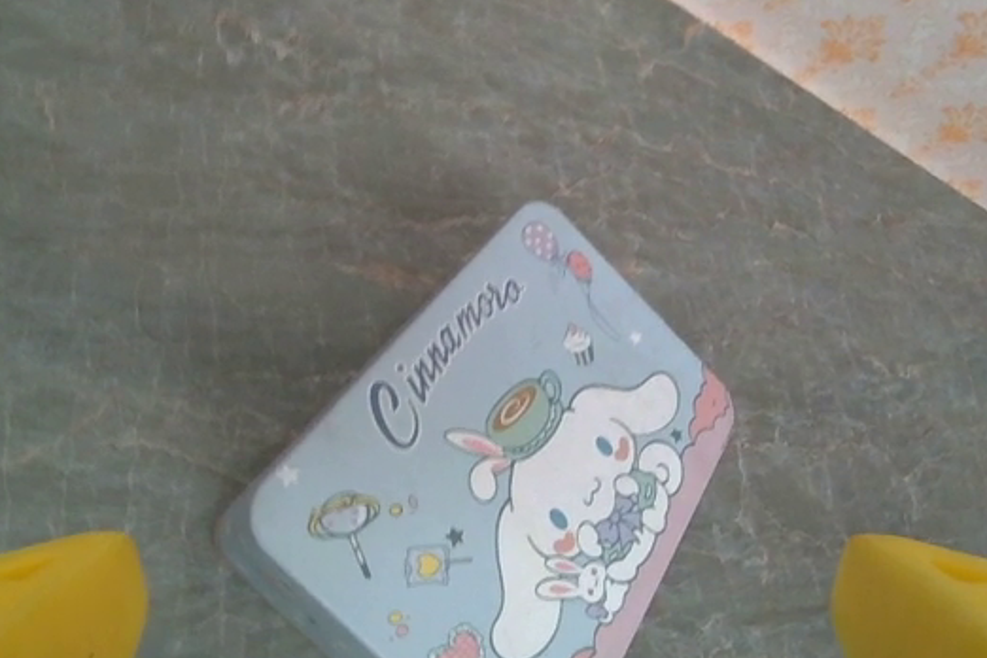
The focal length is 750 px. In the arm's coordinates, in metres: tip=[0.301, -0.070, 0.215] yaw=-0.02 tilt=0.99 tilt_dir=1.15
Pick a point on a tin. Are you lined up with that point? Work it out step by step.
Tin: at (507, 539)
Spot straight below the gripper: (191, 612)
Gap right in the image ≈ 0.084 m
Gap up in the image ≈ 0.022 m
Image right, in the arm's axes = (cos(yaw), sin(yaw)) = (cos(-0.02), sin(-0.02)) = (1.000, -0.020)
Image up, in the arm's axes = (-sin(yaw), cos(yaw)) = (0.020, 1.000)
Move = gap right · image right + gap up · image up = 0.084 · (1.000, -0.020) + 0.022 · (0.020, 1.000) = (0.084, 0.020) m
Goal = tip + move = (0.301, -0.070) + (0.084, 0.020) = (0.385, -0.050) m
Length of the move = √(0.084² + 0.020²) = 0.086 m
Lined up (within 0.02 m)? 0.086 ≥ 0.02, so no
